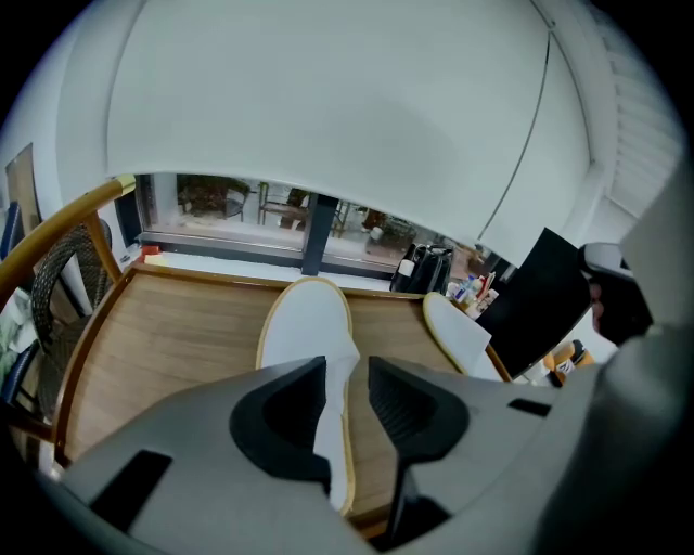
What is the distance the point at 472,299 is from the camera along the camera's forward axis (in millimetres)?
945

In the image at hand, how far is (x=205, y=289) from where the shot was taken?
0.18m

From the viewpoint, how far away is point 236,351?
0.15 m

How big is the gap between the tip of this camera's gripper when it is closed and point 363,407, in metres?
0.10

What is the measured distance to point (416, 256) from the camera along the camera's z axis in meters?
0.71

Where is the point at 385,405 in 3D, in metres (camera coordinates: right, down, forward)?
(0.022, 0.073, 0.077)

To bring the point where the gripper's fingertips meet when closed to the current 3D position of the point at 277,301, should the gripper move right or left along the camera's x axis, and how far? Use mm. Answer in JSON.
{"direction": "left", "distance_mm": 94}

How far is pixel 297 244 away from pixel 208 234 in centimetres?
45.8

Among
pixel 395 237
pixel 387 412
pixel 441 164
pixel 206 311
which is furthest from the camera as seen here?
pixel 395 237

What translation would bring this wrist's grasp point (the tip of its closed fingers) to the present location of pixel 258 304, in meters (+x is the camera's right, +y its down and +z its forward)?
(-0.125, -0.017, 0.093)

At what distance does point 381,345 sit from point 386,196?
1.641ft

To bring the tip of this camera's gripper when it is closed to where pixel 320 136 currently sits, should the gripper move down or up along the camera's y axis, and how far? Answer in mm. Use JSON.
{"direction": "up", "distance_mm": 454}

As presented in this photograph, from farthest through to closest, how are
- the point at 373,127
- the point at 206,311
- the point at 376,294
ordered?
the point at 373,127
the point at 376,294
the point at 206,311

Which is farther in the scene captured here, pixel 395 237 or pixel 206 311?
pixel 395 237

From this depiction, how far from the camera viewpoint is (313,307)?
0.20m

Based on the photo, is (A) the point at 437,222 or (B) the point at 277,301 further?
(A) the point at 437,222

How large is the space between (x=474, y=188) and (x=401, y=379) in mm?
862

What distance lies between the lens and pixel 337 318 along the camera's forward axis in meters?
0.20

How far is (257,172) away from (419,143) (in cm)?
52.1

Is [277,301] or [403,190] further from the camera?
[403,190]

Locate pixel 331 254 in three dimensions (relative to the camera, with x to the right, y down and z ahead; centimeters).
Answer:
(-7.7, -12.1, 84.8)

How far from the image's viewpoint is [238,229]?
2.504 ft

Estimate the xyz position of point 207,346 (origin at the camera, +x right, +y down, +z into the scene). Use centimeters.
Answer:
(-15.0, 7.5, 13.9)

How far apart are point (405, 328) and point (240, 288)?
26.1 cm

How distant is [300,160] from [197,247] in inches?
22.82

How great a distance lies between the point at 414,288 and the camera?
2.420ft

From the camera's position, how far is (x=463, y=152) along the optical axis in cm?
45.9
